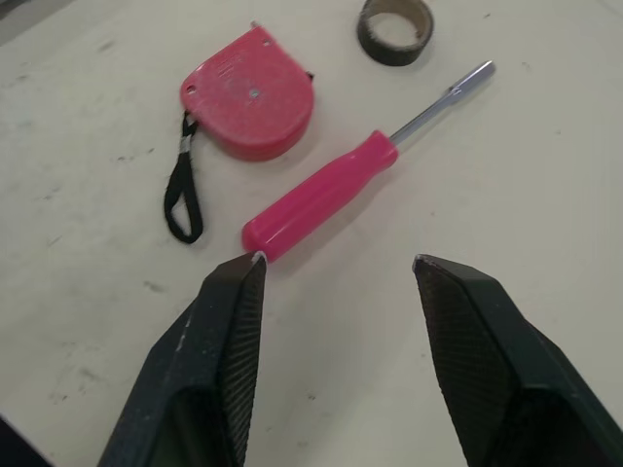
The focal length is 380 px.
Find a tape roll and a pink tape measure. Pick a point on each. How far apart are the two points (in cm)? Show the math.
Tape roll: at (396, 53), depth ~ 20.3 cm
Pink tape measure: at (249, 94), depth ~ 18.0 cm
Difference across the image ~ 8.2 cm
Depth difference = 20.3 - 18.0 = 2.3 cm
Distance = sqrt(difference across the image**2 + depth difference**2) = sqrt(8.2**2 + 2.3**2) = 8.5 cm
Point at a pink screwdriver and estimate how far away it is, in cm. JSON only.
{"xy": [293, 218], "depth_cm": 16.5}
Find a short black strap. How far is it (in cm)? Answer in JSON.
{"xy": [180, 187], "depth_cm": 17.6}
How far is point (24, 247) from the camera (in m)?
0.16
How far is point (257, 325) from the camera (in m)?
0.09
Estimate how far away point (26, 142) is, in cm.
17.4
